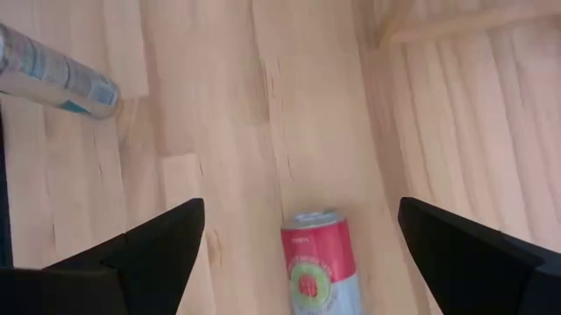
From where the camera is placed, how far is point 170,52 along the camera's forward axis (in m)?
0.344

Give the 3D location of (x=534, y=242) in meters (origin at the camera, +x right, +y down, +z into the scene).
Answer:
(0.276, 0.091, 0.301)

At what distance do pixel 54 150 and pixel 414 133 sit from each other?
16.94 inches

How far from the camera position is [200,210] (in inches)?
4.00

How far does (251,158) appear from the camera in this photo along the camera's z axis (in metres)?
0.328

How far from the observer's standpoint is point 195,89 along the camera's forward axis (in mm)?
338

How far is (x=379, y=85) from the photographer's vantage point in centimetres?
32.4

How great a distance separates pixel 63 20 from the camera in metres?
0.357

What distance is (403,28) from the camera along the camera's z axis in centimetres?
32.3

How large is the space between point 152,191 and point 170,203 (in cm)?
2.7

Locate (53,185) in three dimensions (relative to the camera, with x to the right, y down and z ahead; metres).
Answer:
(-0.274, 0.034, 0.342)

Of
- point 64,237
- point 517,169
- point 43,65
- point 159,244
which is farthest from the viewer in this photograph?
point 64,237

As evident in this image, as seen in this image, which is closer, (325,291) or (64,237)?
(325,291)

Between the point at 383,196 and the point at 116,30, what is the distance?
38.1 centimetres

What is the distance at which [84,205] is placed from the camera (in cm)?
33.8

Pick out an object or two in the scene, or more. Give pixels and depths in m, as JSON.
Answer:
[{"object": "fallen pink can", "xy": [320, 268], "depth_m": 0.258}]

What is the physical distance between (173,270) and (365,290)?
284 millimetres

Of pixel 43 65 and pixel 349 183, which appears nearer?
pixel 43 65
